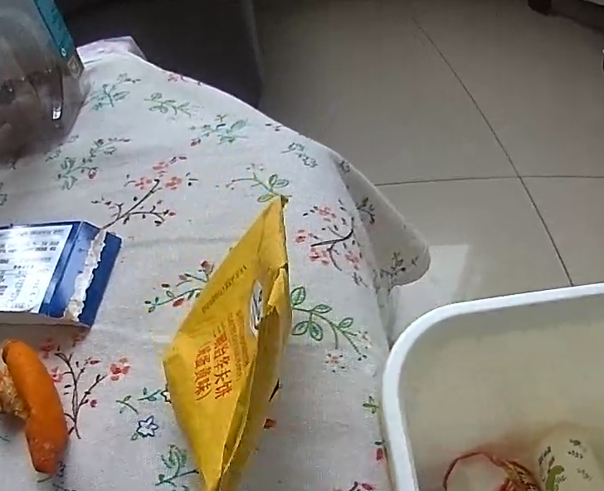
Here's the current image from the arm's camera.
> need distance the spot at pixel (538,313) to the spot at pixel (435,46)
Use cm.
79.1
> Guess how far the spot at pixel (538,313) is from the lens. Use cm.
22.1
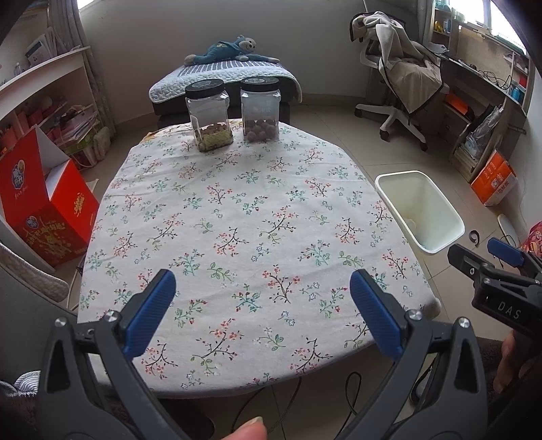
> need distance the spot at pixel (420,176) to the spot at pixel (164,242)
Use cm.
63.9
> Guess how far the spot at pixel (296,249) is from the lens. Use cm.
31.8
